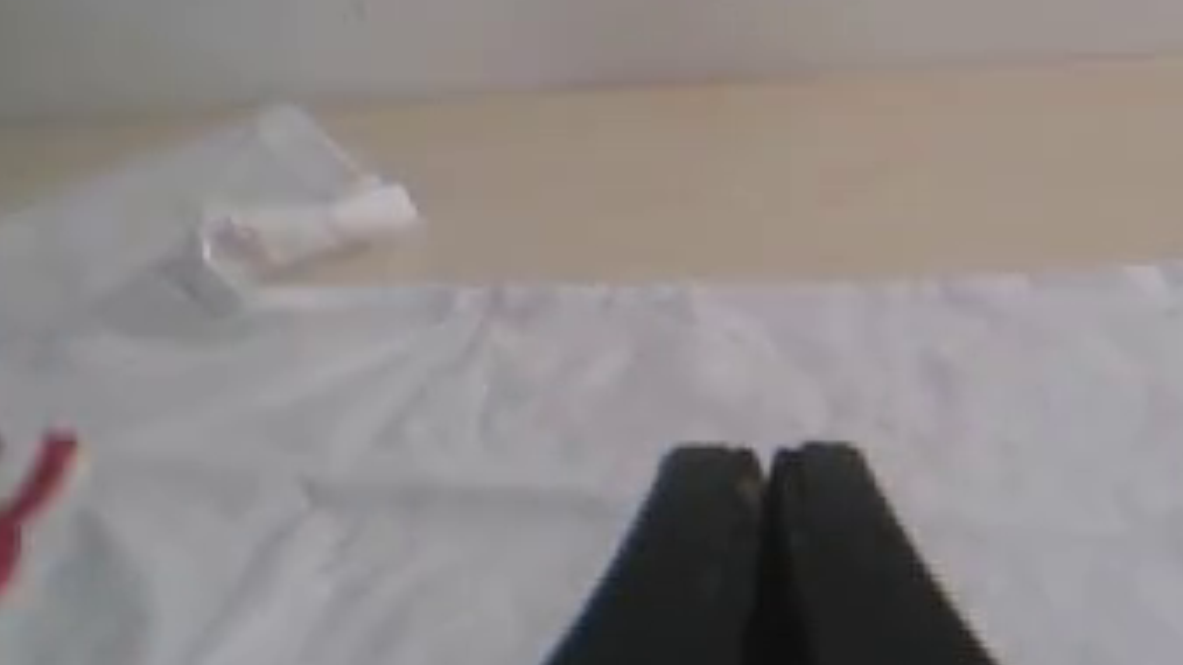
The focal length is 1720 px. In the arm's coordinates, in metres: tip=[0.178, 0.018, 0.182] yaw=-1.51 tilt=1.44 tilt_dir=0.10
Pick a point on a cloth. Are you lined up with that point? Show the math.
Cloth: at (278, 530)
Going straight down, the gripper lands: below the picture
Offset right in the picture ~ -0.189 m
Offset up in the picture ~ 0.292 m
Picture right, in the arm's axes = (cos(yaw), sin(yaw)) = (cos(-1.51), sin(-1.51)) = (0.061, -0.998)
Picture up, in the arm's axes = (-sin(yaw), cos(yaw)) = (0.998, 0.061)
Move = offset right * picture right + offset up * picture up = -0.189 * (0.061, -0.998) + 0.292 * (0.998, 0.061) = (0.280, 0.206) m
Goal = tip + move = (0.178, 0.018) + (0.280, 0.206) = (0.458, 0.224) m
Length of the move = sqrt(0.280**2 + 0.206**2) = 0.348 m
Lined up (within 0.02 m)? 0.348 >= 0.02, so no
